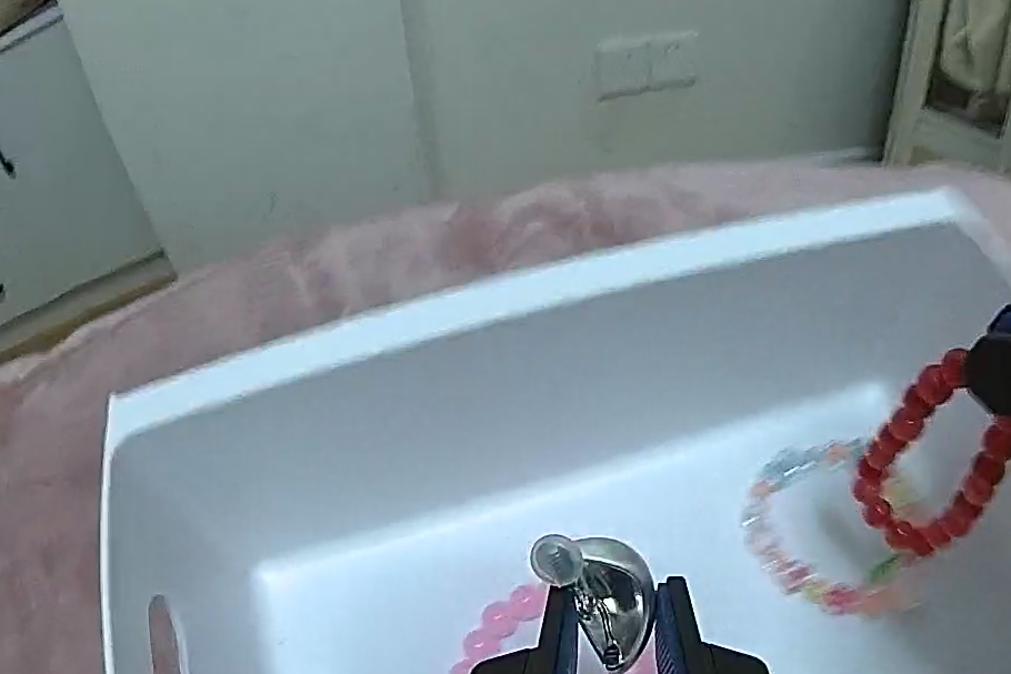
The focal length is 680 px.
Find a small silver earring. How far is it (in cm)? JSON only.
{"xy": [604, 596], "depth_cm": 11.8}
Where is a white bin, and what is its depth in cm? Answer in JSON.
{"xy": [377, 379], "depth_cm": 18.1}
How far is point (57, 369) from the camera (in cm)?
29.6
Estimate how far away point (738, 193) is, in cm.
35.8
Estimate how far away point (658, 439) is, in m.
0.26
